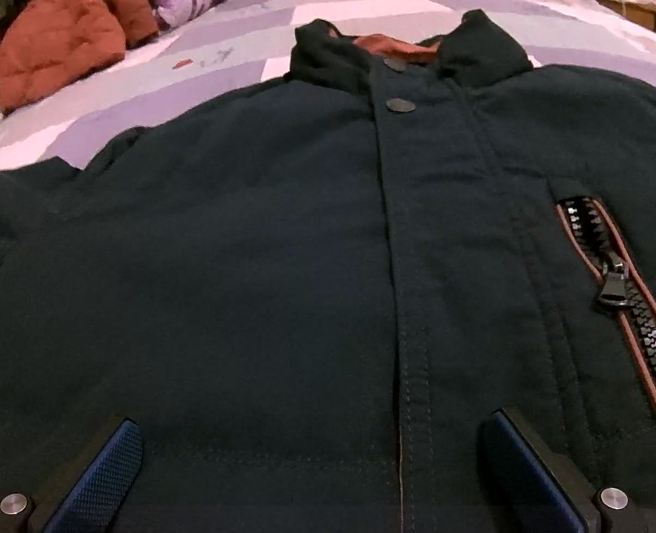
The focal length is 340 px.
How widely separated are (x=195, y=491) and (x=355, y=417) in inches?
2.11

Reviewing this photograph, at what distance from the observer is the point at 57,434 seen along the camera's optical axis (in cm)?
9.0

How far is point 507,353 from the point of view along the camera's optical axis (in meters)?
0.103

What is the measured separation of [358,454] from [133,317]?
0.315 ft

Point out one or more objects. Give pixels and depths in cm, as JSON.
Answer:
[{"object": "dark jacket", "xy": [259, 252], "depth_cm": 13.4}]

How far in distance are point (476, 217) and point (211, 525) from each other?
14.8cm

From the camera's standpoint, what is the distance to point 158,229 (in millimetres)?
143

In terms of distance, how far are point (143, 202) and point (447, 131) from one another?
166 mm

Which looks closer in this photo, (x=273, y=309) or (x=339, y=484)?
(x=339, y=484)

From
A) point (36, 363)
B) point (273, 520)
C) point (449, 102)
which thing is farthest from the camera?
point (449, 102)

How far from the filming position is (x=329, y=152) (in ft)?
0.554

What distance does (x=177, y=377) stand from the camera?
105 mm

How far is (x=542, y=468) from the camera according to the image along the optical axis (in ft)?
0.200

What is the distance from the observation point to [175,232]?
14.0cm

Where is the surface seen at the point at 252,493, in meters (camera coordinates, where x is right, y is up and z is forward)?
(-0.021, -0.064, 0.081)

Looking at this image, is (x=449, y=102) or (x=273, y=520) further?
(x=449, y=102)

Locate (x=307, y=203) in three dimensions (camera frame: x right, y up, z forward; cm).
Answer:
(-0.9, 2.7, 14.9)

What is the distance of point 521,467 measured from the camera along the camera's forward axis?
0.067 metres
